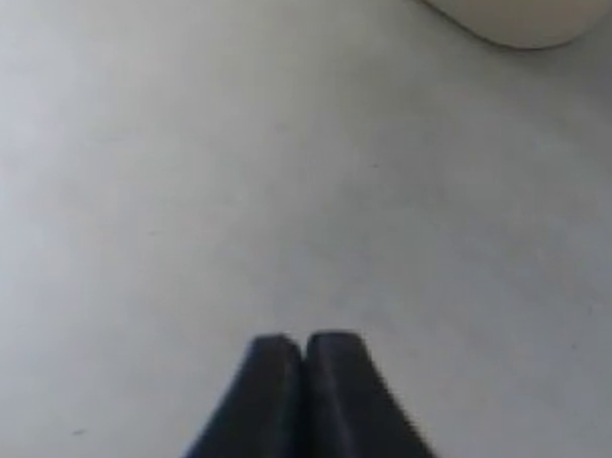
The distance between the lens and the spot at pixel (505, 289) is 0.436 meters.
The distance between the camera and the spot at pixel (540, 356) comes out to 0.424 meters.
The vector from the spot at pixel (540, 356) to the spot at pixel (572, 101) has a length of 0.127 meters.
